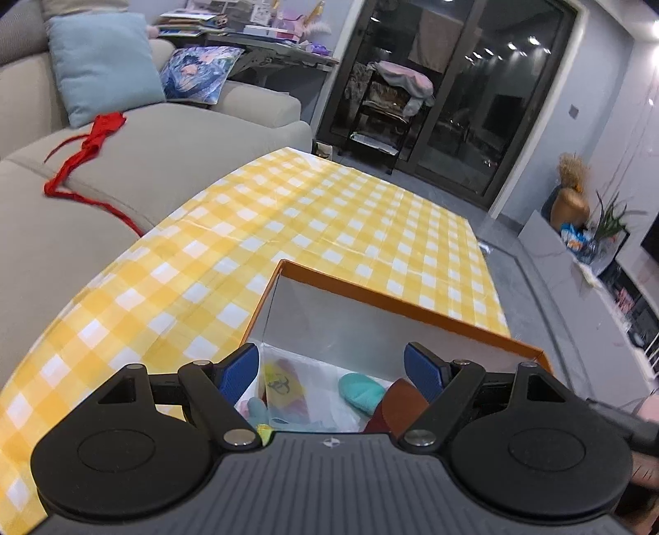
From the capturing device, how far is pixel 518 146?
2.08 metres

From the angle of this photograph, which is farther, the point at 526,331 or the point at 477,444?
the point at 526,331

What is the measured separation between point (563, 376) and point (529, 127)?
2.01 meters

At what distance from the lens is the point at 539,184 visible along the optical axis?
2.09 metres

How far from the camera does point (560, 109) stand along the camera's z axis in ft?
5.57

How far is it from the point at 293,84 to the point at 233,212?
82.88 inches

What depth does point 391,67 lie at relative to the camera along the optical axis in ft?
5.79

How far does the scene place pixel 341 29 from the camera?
5.841 ft

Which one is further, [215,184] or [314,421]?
[215,184]

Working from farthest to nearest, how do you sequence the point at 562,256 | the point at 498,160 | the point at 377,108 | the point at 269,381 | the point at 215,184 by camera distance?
the point at 498,160 → the point at 377,108 → the point at 562,256 → the point at 215,184 → the point at 269,381

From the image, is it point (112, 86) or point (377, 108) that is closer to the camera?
point (112, 86)

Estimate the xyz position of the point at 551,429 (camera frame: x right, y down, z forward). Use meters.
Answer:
(0.051, 0.036, 0.051)

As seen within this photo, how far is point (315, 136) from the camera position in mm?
2322

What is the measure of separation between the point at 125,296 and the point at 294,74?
2.33 meters

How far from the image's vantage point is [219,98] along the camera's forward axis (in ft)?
3.24

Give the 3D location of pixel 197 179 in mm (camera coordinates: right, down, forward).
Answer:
(-263, -187, 546)

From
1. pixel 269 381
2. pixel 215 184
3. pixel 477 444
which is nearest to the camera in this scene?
pixel 477 444

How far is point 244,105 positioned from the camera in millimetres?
992

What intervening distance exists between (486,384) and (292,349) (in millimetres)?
242

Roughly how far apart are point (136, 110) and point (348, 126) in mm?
1932

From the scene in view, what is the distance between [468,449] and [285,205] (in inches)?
21.01

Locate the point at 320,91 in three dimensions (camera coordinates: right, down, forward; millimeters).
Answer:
(-80, -1417, 2090)

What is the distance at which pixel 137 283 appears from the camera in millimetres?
309
